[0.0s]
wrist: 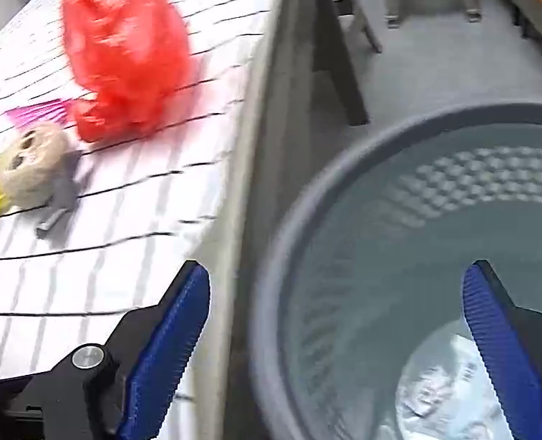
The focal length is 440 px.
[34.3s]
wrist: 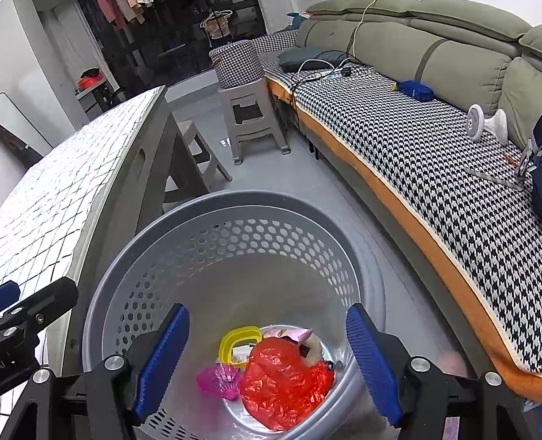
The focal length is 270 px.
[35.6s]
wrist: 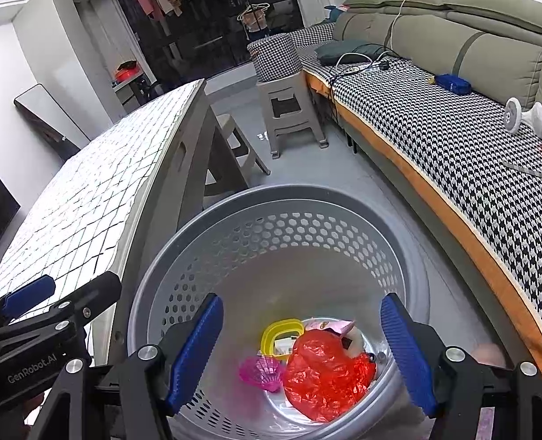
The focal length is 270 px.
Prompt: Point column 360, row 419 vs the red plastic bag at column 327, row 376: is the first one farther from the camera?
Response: No.

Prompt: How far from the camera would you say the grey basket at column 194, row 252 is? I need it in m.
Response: 0.303

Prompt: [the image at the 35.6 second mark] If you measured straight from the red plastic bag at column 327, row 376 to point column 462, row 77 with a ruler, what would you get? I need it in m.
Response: 1.262

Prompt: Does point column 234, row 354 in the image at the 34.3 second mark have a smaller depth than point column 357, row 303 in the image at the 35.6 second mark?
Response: No.

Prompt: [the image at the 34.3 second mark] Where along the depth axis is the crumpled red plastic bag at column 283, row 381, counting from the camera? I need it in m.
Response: 0.276

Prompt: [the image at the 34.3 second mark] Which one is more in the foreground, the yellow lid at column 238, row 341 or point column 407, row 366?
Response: point column 407, row 366

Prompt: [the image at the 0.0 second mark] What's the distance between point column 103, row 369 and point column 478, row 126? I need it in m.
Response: 0.254

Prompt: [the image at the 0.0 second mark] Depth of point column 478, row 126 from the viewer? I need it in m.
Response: 0.252

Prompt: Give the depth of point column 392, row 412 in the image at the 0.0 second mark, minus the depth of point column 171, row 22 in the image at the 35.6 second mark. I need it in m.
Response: -2.346

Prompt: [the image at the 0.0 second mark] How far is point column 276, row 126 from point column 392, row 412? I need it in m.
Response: 0.288

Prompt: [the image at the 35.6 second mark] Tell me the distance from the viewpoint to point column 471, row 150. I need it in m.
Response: 0.584

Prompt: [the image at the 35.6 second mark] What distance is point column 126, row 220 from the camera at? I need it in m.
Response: 0.305

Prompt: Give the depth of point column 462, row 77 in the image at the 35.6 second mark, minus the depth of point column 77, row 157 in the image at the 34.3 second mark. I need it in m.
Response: 0.283

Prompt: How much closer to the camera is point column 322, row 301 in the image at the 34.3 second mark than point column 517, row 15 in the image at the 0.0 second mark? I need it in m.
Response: 0.978

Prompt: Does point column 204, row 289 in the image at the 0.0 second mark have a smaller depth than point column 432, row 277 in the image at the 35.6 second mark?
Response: Yes.

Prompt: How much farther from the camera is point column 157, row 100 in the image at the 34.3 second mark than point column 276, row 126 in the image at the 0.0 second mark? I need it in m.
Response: 0.416

